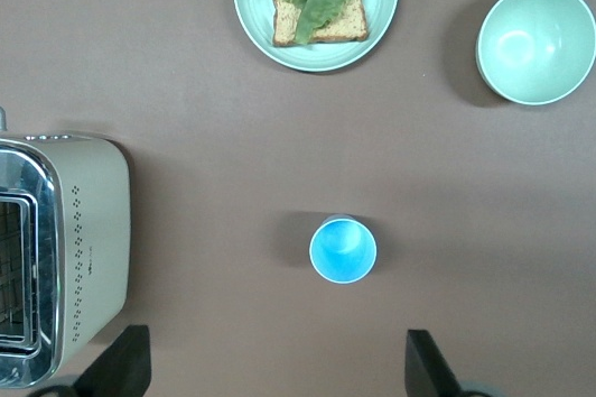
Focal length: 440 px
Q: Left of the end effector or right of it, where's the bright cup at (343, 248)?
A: Right
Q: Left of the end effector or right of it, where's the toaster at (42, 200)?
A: Left
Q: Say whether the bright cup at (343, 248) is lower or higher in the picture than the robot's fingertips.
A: Higher
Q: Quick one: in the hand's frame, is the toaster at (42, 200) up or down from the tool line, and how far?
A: Up: 3.0 centimeters
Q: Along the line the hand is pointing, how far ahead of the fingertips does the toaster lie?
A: 24.3 centimeters
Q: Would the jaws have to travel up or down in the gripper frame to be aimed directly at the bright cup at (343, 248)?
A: Down
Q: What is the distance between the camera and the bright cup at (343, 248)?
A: 58.2 centimeters
